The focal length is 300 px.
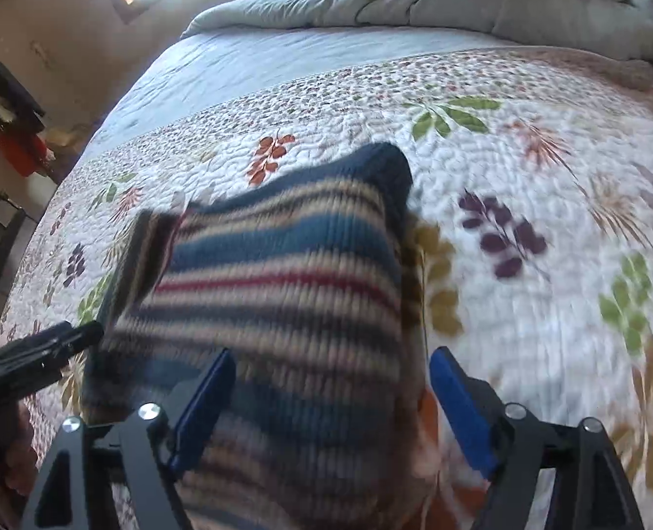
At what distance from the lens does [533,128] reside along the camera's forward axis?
0.233 metres

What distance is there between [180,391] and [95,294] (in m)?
0.345

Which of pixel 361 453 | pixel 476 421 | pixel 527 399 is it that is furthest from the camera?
pixel 527 399

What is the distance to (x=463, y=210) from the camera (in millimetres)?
214

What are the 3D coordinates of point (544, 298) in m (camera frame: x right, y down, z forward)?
(0.144, 0.021, 0.159)

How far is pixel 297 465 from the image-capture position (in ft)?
0.349

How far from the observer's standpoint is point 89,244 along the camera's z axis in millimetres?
377

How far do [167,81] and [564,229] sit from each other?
1082mm

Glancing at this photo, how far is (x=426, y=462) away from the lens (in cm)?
13.6

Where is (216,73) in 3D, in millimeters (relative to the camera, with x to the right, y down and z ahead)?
(-296, -517, 644)

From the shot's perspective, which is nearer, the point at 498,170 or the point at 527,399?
the point at 527,399

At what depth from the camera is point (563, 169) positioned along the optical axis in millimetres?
200

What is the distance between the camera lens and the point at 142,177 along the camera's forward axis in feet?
1.407

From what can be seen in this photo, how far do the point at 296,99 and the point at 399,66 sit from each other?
164 mm

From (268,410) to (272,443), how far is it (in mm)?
15

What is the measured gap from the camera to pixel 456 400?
86 millimetres

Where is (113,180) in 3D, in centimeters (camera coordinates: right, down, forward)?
(-42.3, -17.0, 46.6)

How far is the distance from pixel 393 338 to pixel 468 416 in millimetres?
66

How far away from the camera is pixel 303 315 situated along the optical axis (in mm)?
133

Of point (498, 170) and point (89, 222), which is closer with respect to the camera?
point (498, 170)

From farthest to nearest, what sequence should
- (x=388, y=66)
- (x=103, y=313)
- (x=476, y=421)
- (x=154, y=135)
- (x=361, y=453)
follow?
(x=154, y=135), (x=388, y=66), (x=103, y=313), (x=361, y=453), (x=476, y=421)

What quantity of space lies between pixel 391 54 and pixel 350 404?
0.519 m

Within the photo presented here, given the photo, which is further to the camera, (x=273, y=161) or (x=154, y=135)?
(x=154, y=135)
